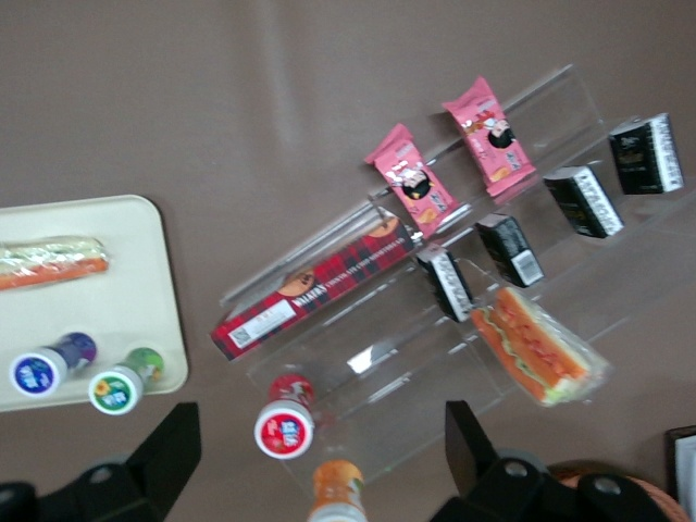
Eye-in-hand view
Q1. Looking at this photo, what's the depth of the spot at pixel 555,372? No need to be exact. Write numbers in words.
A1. Twelve inches

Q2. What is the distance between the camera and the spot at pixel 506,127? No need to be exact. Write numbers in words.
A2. Eighteen inches

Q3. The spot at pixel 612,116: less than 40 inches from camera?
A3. Yes

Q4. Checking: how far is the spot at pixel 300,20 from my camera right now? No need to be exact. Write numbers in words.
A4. Twenty inches

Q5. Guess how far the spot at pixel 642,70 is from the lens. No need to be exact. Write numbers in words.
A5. Twenty-one inches

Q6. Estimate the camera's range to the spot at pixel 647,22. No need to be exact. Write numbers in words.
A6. Twenty-one inches

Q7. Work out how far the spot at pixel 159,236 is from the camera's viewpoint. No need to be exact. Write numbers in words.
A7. Twenty-one inches

